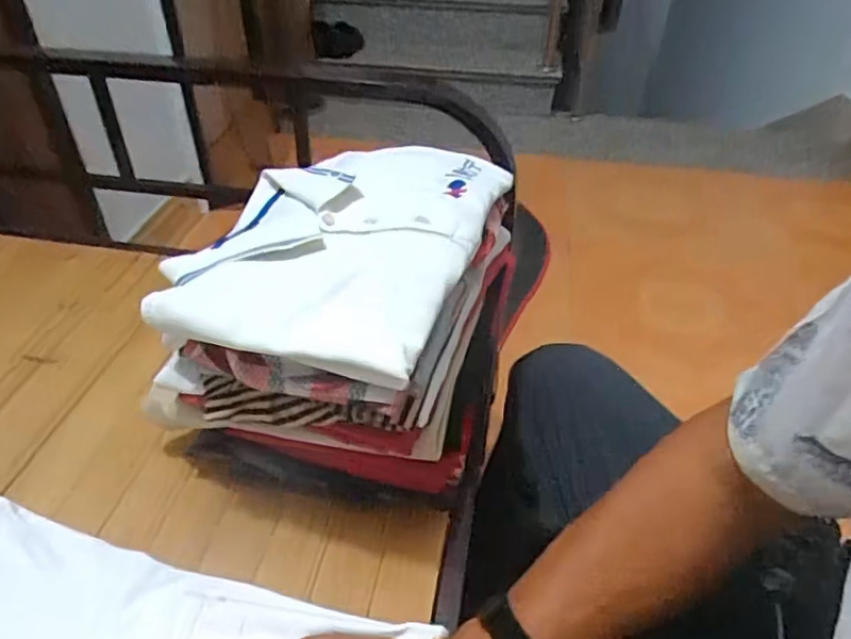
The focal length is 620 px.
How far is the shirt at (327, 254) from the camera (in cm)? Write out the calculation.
Edge pixels: (142, 317), (512, 179)
True size ≈ 33.5 cm
Size in the image = √((512 - 142)² + (317 - 179)²) = 395 px
Distance from the camera = focal length · true size / size in the image = 620 · 33.5 / 395 = 52.6 cm
